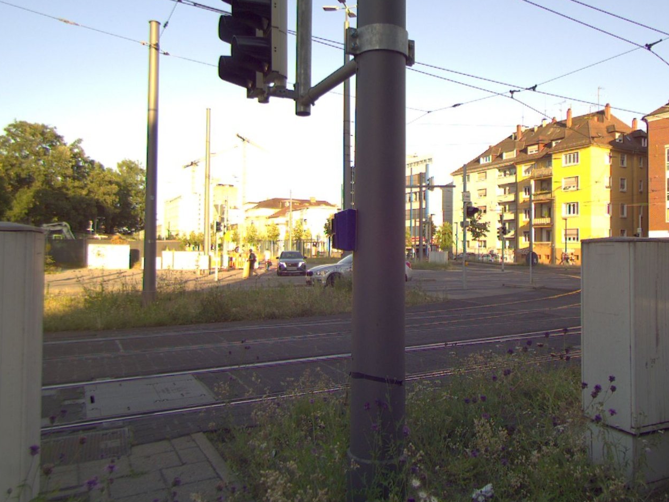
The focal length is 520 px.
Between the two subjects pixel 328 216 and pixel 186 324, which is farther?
pixel 186 324

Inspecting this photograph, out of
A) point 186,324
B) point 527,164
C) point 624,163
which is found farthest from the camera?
point 527,164

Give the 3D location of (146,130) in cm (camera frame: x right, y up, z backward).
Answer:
(-429, 266, -1224)

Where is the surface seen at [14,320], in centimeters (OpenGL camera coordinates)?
(-551, -114, -953)

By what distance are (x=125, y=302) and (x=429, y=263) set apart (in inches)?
1244

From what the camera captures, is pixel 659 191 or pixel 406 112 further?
pixel 659 191

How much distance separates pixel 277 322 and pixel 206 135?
1111 inches

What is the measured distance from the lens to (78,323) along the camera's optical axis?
9.72m

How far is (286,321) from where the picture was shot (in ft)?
32.7

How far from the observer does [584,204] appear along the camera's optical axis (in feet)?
213

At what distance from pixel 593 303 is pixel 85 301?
10624 millimetres

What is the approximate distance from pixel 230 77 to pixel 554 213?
72357mm

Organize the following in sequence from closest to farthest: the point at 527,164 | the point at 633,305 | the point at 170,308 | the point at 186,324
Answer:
the point at 633,305, the point at 186,324, the point at 170,308, the point at 527,164

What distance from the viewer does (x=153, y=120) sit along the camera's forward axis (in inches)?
485

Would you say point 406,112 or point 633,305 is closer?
point 406,112

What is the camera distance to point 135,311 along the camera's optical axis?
10.2m

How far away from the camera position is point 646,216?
58.1m

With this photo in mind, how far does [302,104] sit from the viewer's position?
3567 mm

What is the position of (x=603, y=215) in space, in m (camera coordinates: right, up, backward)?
(35.06, 4.41, -65.98)

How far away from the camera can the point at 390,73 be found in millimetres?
2503

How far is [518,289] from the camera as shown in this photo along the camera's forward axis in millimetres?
16727

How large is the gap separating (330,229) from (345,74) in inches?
30.4

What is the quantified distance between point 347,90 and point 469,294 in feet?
43.6
